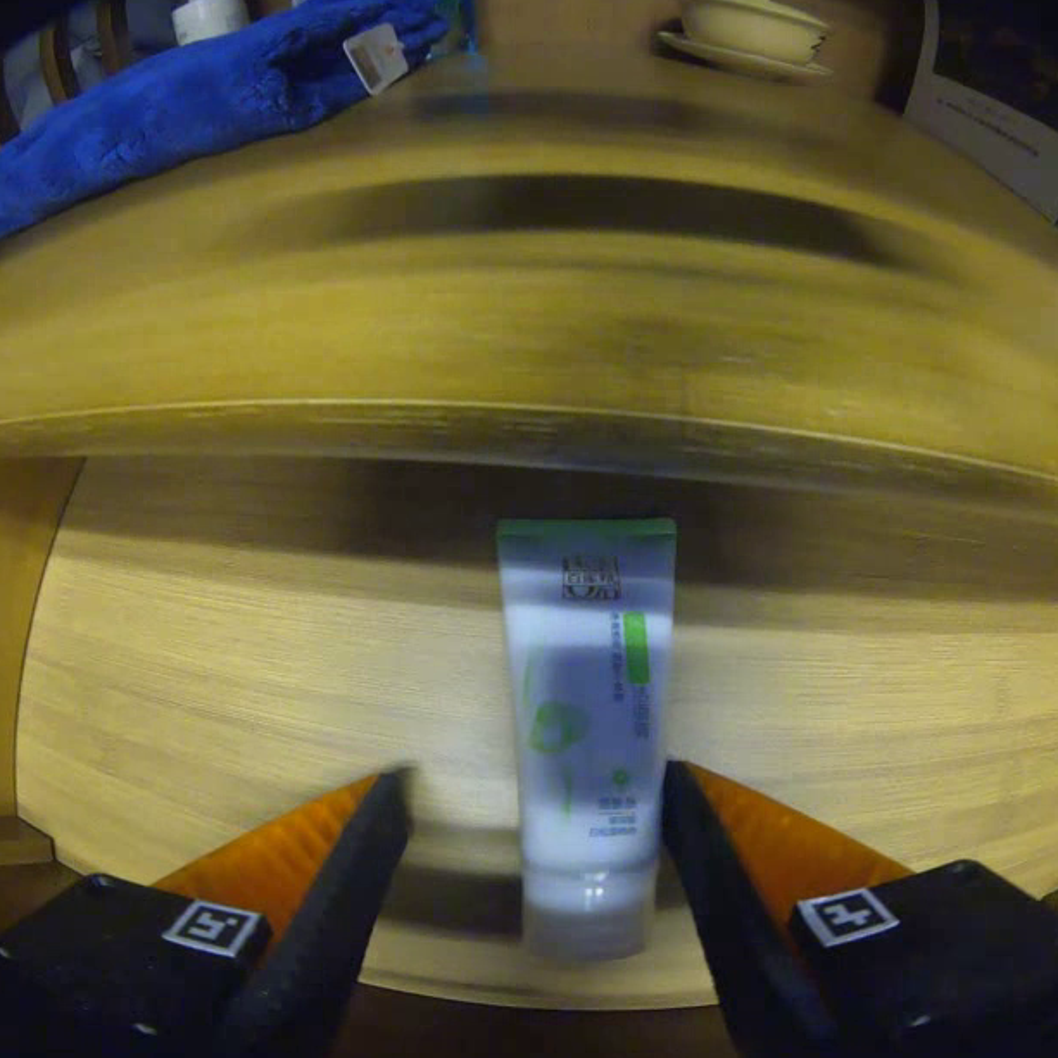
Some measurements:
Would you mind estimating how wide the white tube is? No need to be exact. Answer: Approx. 4 cm.
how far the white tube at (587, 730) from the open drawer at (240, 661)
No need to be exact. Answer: Approx. 11 cm.
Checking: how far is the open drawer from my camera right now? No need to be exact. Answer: Approx. 16 cm.
